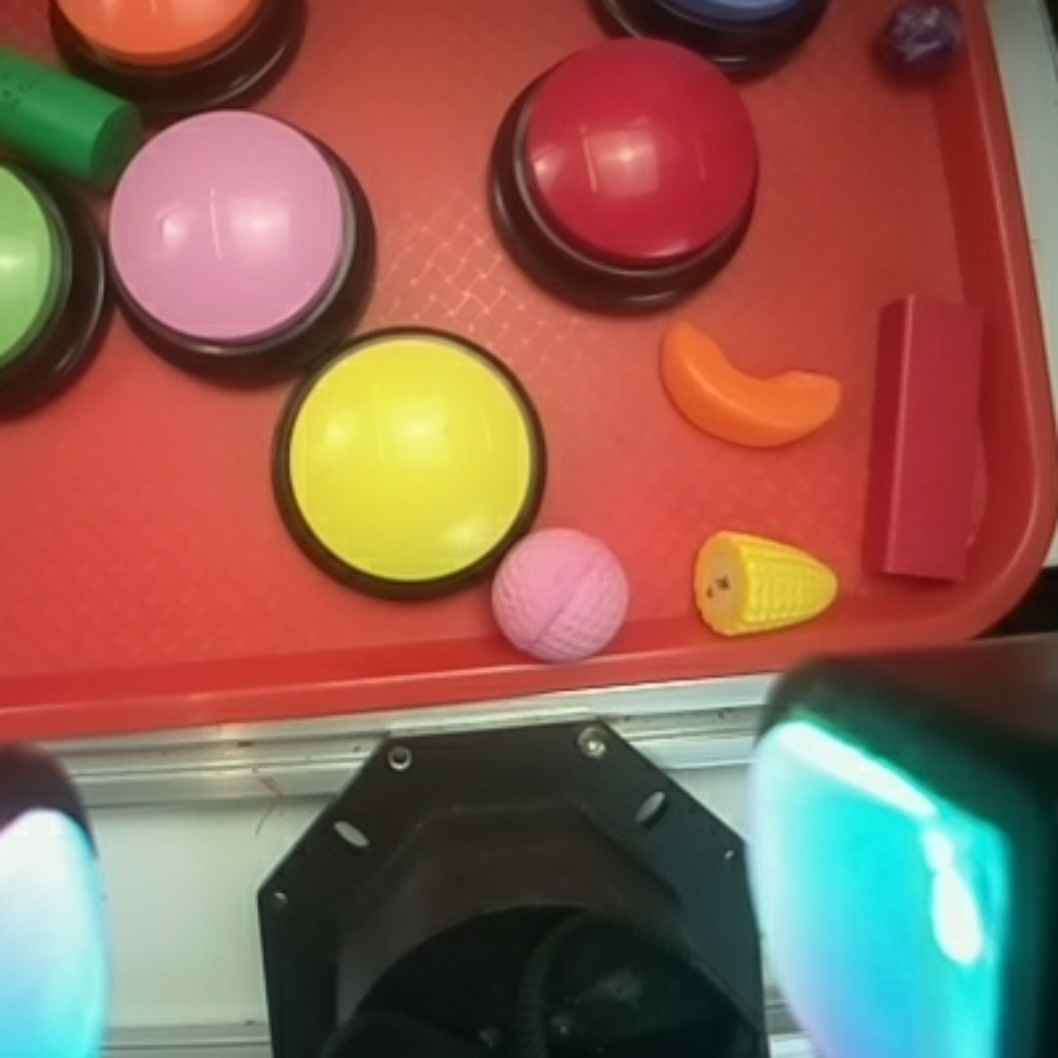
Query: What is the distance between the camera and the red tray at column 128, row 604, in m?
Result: About 0.287 m.
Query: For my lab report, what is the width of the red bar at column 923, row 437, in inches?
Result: About 1.4 in.
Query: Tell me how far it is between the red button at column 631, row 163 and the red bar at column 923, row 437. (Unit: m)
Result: About 0.134 m.
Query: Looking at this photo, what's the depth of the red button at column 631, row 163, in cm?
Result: About 25.9 cm.
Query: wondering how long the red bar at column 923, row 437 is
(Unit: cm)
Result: About 9.3 cm.
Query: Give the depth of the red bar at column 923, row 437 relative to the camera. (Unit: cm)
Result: About 28.6 cm.
